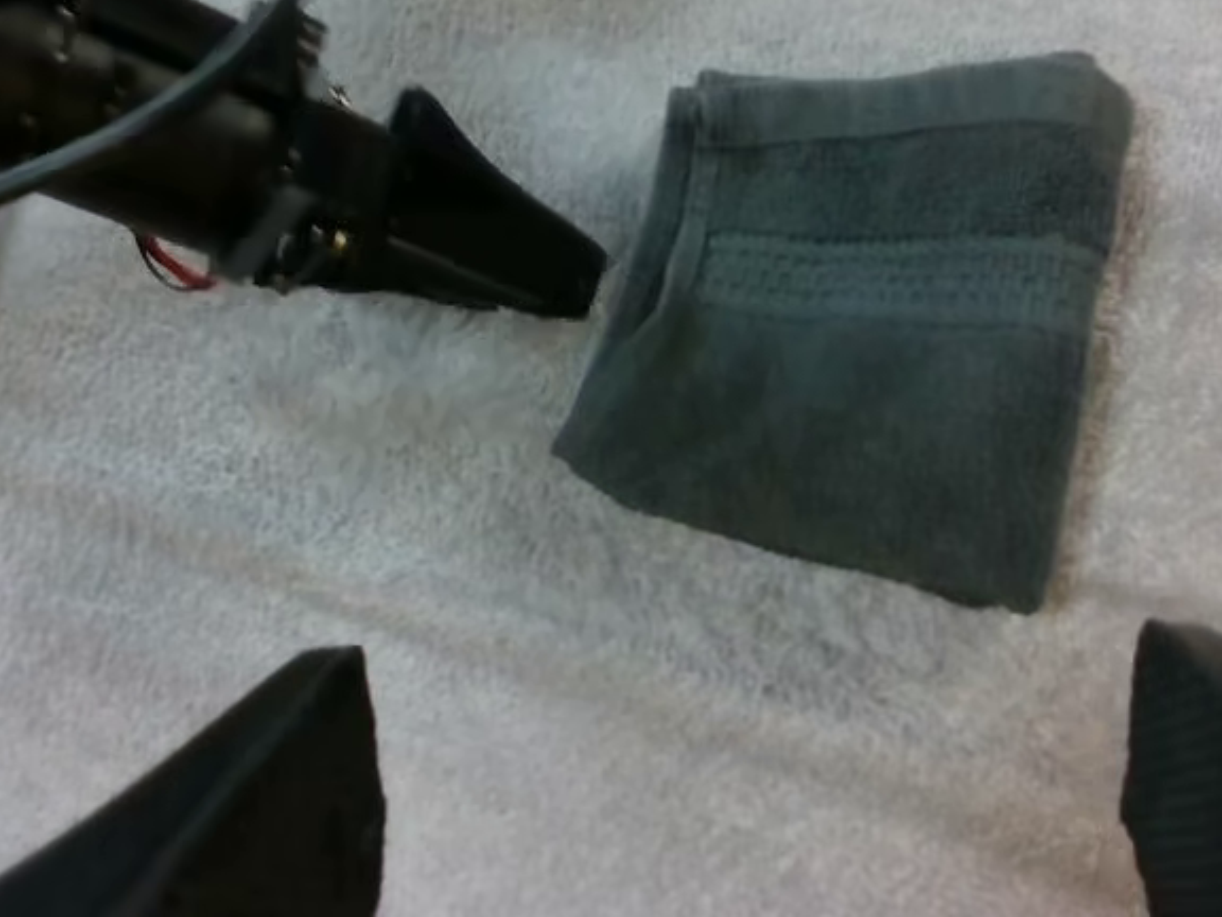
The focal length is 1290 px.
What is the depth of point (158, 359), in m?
0.470
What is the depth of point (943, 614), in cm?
35.3
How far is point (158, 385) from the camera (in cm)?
46.7
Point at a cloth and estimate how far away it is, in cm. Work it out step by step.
Location: (834, 376)
Opposite edges: (796, 555), (880, 81)
Size in pixels = √((880 - 796)² + (555 - 81)²) = 481 px
Physical size ≈ 14.0 cm
Distance = focal length · physical size / size in pixels = 1290 · 14.0 / 481 = 37.5 cm
